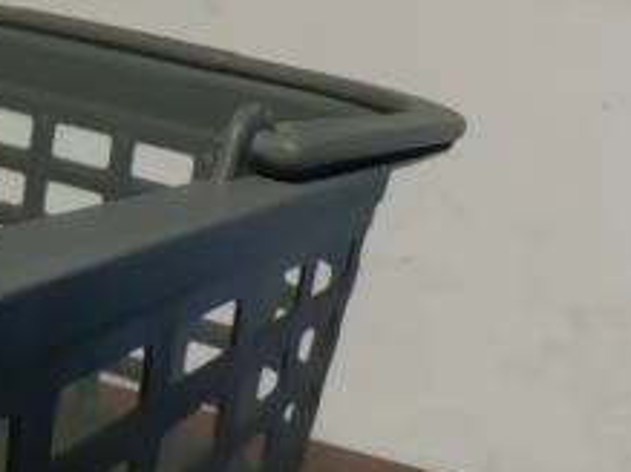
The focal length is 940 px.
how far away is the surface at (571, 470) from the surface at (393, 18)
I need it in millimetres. 327 mm or so.
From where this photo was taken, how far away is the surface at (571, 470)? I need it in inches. Looks like 24.6 in.
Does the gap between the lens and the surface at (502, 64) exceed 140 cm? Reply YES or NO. NO
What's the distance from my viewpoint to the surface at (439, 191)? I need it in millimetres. I'd estimate 620 mm.
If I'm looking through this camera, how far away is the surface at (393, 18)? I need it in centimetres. Approximately 60.8 cm.
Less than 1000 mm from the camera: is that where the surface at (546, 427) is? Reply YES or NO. YES
